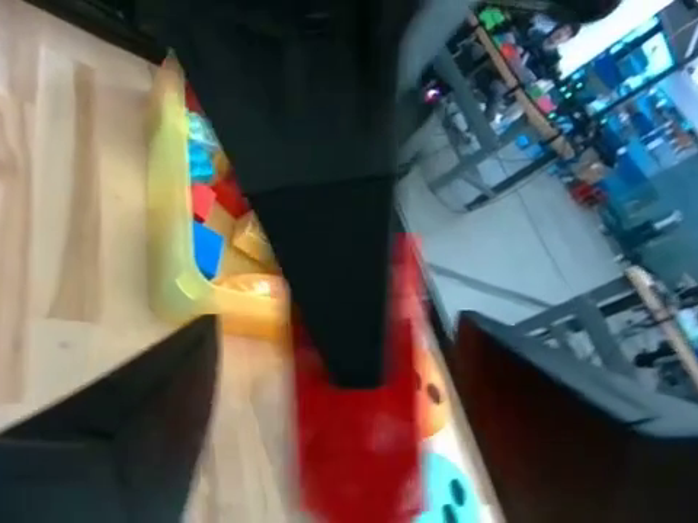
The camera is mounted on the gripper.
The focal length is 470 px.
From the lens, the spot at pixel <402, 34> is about 76 mm away.
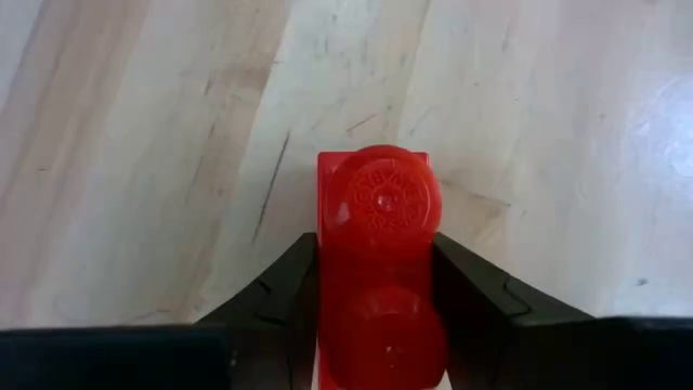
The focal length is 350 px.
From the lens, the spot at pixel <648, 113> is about 122 mm away.
